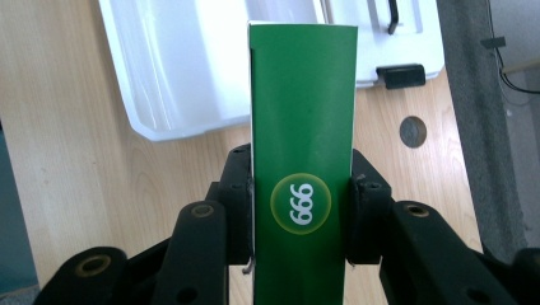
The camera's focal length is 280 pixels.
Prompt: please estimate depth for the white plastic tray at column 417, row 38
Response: 39.2 centimetres.

